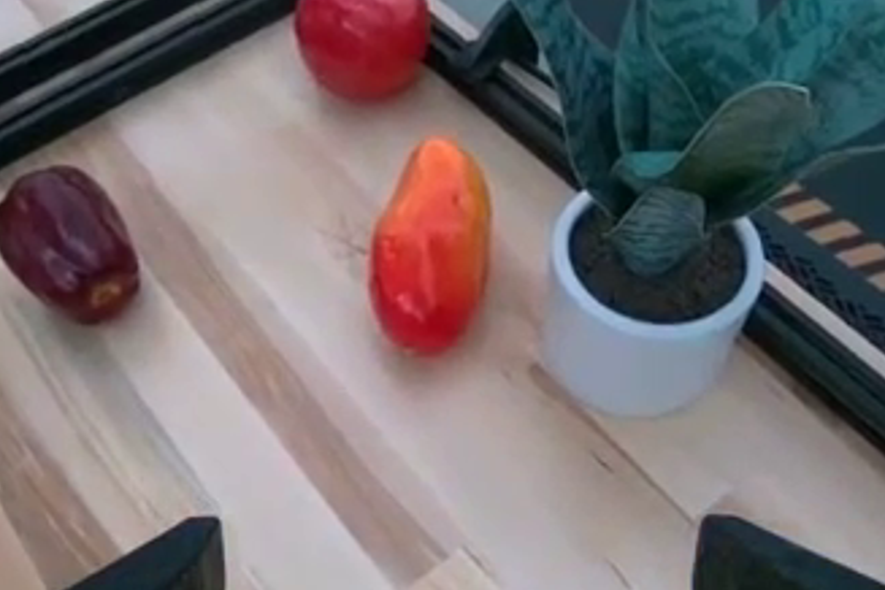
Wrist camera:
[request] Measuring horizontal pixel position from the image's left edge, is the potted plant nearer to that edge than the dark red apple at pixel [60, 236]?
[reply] no
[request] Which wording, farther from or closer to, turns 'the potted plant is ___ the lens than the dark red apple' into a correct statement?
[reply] closer to
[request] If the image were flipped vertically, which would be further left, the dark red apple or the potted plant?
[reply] the dark red apple
